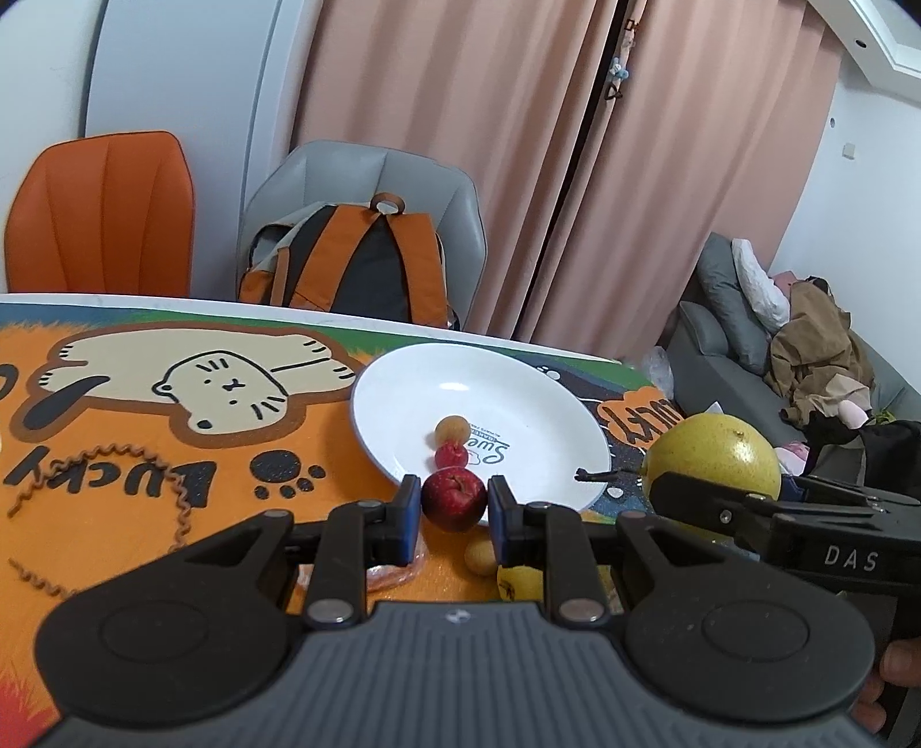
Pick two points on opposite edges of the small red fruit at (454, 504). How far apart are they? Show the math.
True size ~ 2.2 cm
Opposite edges: (454, 466), (454, 531)
Size in pixels = 531 - 466 = 65 px
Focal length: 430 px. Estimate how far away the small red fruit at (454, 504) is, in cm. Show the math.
Depth = focal length * true size / size in pixels = 430 * 2.2 / 65 = 14.6 cm
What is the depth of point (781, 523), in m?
0.099
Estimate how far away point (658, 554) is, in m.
0.074
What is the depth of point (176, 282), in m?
0.786
